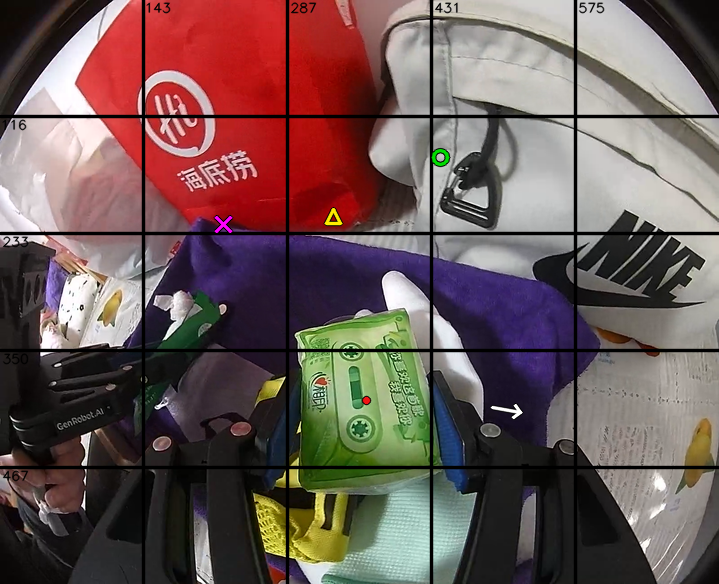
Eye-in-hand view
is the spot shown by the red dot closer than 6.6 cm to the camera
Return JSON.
{"value": false}
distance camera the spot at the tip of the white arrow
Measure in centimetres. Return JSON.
{"value_cm": 12}
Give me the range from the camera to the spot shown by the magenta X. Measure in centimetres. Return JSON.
{"value_cm": 25}
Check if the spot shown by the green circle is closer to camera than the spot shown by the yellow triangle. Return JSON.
{"value": true}
